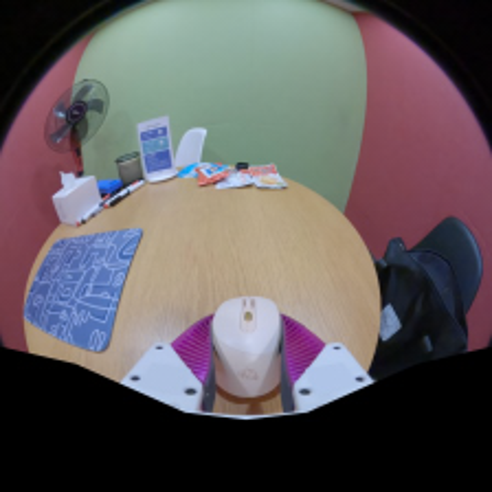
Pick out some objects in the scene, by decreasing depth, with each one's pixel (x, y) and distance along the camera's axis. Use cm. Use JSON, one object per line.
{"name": "white chair", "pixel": [189, 150], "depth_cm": 88.2}
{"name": "snack packet", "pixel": [233, 179], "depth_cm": 50.6}
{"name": "snack packet", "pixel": [269, 181], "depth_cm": 50.4}
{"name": "snack packet", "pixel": [207, 174], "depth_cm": 48.9}
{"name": "dark cylindrical pen holder", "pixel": [130, 170], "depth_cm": 48.5}
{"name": "marker pen", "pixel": [132, 187], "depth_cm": 47.5}
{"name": "white sign stand", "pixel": [154, 135], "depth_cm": 44.3}
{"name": "marker pen", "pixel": [93, 211], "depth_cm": 37.9}

